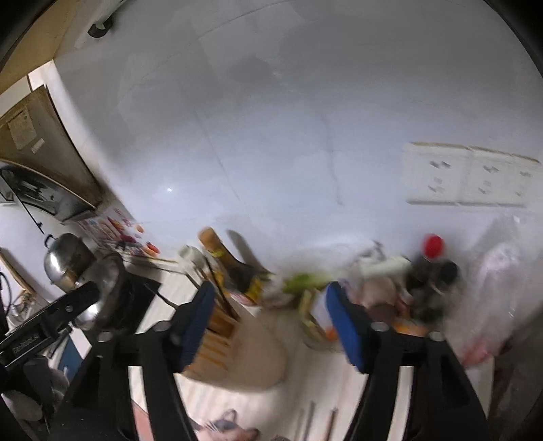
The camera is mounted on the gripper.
The distance between the lens and the spot at (403, 151) is 199 mm.
The depth offset of the spot at (324, 232) relative to the spot at (324, 107) is 146 mm.
From the camera's viewpoint, the closer of the spot at (168, 334) and the spot at (314, 220) is the spot at (168, 334).
The spot at (314, 220) and the spot at (324, 232) sit about 32 mm from each other.
In camera coordinates, the spot at (300, 206) has a depth of 316 mm.
The direct distance between the spot at (347, 258) and the spot at (168, 334) works out to 293 mm.
